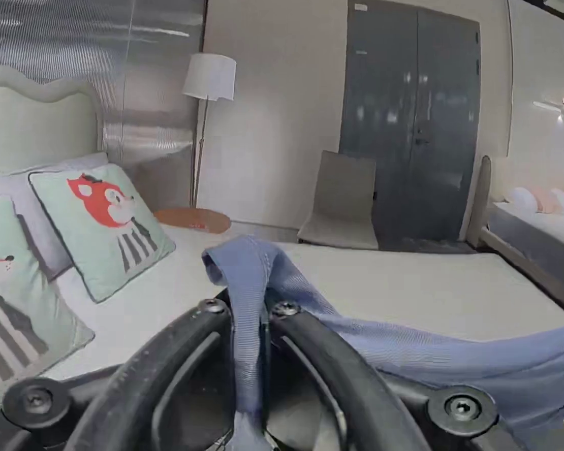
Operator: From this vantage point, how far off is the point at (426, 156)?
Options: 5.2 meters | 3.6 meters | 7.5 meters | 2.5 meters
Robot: 2.5 meters
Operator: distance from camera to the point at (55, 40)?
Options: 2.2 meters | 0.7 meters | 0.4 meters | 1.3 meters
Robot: 0.7 meters
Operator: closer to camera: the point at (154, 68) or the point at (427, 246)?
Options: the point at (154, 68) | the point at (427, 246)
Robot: the point at (154, 68)
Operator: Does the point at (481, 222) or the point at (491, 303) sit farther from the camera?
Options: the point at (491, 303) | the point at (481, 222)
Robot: the point at (481, 222)
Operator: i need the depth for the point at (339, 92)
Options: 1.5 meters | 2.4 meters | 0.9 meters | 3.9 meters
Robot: 2.4 meters
